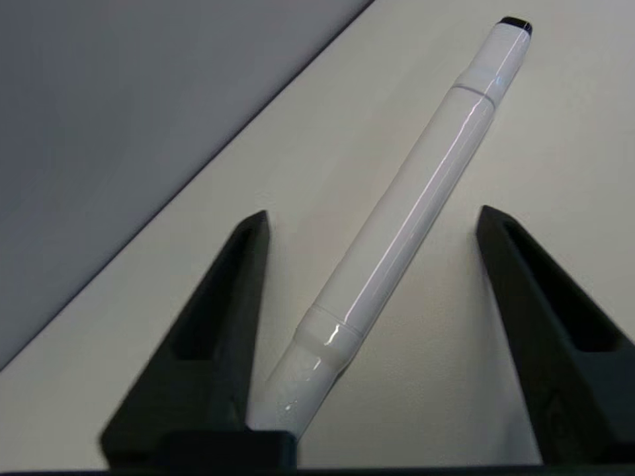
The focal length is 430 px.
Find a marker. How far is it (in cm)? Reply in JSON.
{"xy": [418, 198], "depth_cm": 12.1}
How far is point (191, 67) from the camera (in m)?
0.118
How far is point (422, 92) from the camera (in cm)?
15.4
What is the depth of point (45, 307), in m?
0.125
